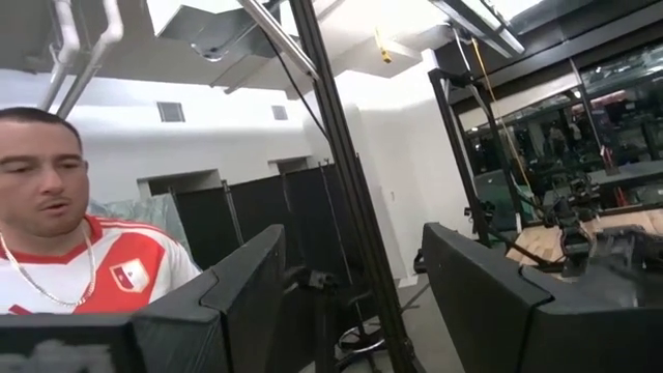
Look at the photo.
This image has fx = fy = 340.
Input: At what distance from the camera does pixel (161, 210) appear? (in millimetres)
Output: 2231 millimetres
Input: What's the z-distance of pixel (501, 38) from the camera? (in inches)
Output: 128.6 inches
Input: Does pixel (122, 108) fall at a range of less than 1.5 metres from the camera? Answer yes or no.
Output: no
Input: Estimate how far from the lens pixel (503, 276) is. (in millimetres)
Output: 69 millimetres
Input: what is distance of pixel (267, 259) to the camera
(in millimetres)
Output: 81 millimetres
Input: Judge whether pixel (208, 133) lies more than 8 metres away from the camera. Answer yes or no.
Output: no
